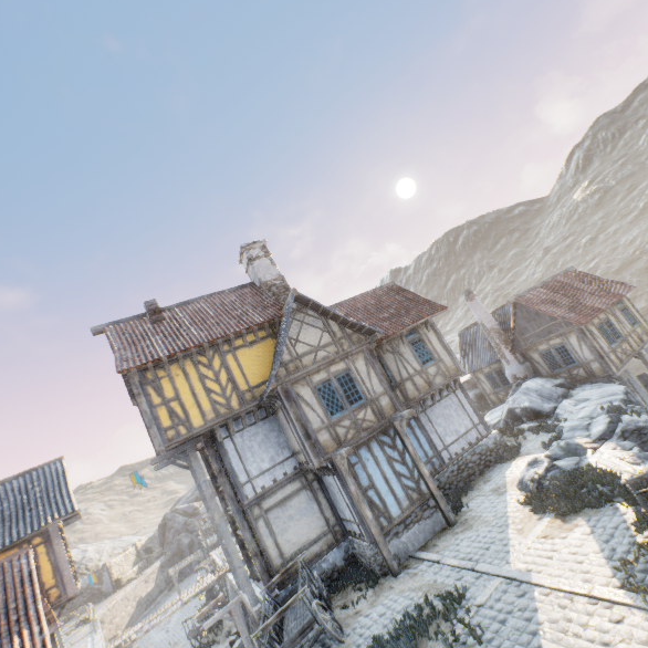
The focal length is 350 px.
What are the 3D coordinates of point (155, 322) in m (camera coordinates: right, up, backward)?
(-7.20, 0.05, -15.24)

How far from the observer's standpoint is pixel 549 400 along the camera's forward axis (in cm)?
1775

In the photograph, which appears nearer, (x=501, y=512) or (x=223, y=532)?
(x=501, y=512)

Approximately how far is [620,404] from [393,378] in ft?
29.5

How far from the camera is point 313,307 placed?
14085 millimetres

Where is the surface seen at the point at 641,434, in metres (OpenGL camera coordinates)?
(10.29, -3.58, -11.28)

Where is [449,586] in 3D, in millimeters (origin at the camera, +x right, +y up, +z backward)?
(3248, -6812, -9140)

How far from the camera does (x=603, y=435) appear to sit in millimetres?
12101

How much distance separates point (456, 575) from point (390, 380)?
7267 millimetres

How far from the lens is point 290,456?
14.0 metres

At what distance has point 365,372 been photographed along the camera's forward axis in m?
13.8

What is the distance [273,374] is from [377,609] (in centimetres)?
739

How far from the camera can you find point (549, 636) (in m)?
6.30

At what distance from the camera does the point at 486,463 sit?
607 inches

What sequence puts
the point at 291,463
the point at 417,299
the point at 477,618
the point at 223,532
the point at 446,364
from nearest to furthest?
the point at 477,618
the point at 223,532
the point at 291,463
the point at 446,364
the point at 417,299

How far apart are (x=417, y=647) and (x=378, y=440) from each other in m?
5.99

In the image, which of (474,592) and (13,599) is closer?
(474,592)

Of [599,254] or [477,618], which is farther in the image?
[599,254]

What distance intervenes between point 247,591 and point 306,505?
319cm

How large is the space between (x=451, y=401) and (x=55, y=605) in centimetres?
1875

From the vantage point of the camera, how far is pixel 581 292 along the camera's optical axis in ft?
70.6

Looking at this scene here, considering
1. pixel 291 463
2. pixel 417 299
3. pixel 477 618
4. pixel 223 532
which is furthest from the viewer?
pixel 417 299

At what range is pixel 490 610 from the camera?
7.61m
